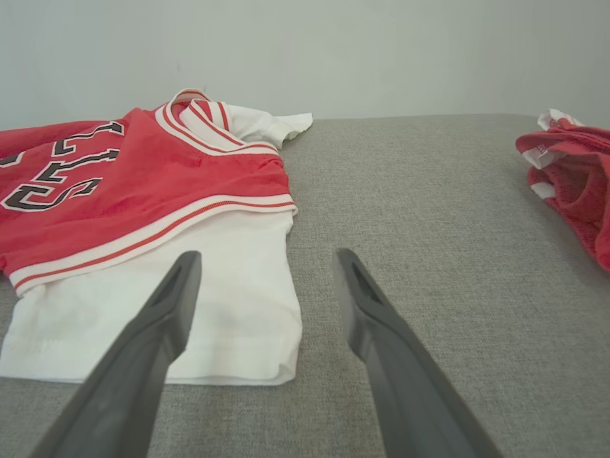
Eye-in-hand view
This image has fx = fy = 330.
Q: How much distance separates the camera from point (479,66)?
(A) 353 mm
(B) 540 mm
(C) 231 mm
A: B
Q: How far away does point (229,139) sit from the point where this was shot?
(A) 581 mm
(B) 288 mm
(C) 71 mm
(D) 143 mm
A: B
Q: How far away from the viewer does point (349,150) sit?
(A) 55 mm
(B) 314 mm
(C) 176 mm
(D) 99 mm
A: B
